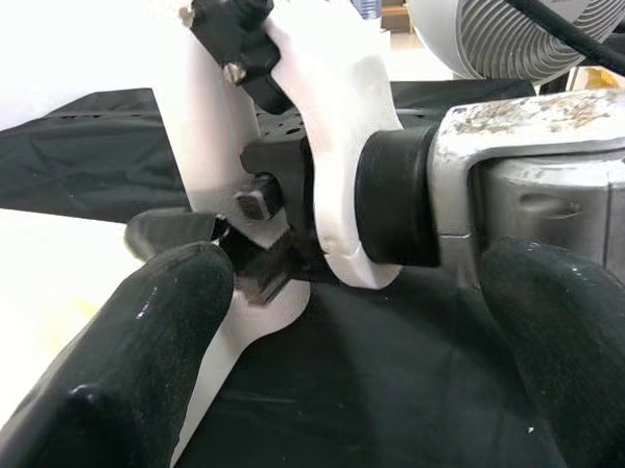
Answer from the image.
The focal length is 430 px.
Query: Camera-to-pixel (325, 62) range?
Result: 11.5 cm.
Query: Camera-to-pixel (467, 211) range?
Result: 11.1 cm.
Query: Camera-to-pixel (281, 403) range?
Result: 17.5 cm.
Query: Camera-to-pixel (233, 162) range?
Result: 15.7 cm.
